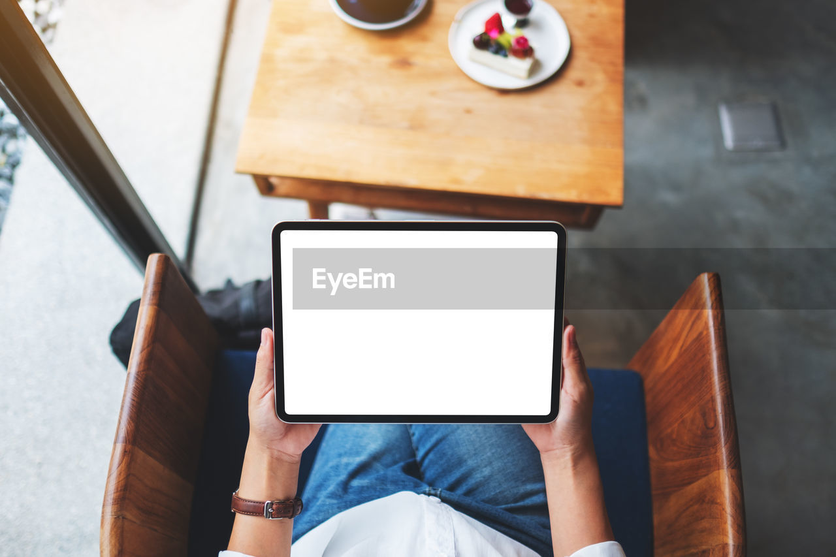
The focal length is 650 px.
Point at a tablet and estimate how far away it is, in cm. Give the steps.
Position in the image: (418, 321)
Opposite edges: (275, 321), (561, 321)
Size in pixels = 561 - 275 = 286 px
Physical size ≈ 26.1 cm
Distance from the camera = focal length · physical size / size in pixels = 650 · 26.1 / 286 = 59.3 cm
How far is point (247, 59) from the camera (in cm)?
132.0
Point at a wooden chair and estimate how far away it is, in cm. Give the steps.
Position in the image: (187, 390)
Opposite edges: (121, 420), (733, 425)
Size in pixels = √((733 - 121)² + (425 - 420)²) = 612 px
Physical size ≈ 59.0 cm
Distance from the camera = focal length · physical size / size in pixels = 650 · 59.0 / 612 = 62.7 cm
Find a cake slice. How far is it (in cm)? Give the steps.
Position in the image: (502, 49)
Opposite edges: (479, 33), (531, 68)
Size in pixels = √((531 - 479)² + (68 - 33)²) = 63 px
Physical size ≈ 8.1 cm
Distance from the camera = focal length · physical size / size in pixels = 650 · 8.1 / 63 = 83.6 cm
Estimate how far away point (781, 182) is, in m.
1.246
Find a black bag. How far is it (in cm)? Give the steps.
Position in the image: (221, 312)
Opposite edges: (110, 337), (271, 307)
Size in pixels = √((271 - 110)² + (337 - 307)²) = 164 px
Physical size ≈ 20.3 cm
Distance from the camera = focal length · physical size / size in pixels = 650 · 20.3 / 164 = 80.5 cm
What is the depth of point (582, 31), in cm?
89.3
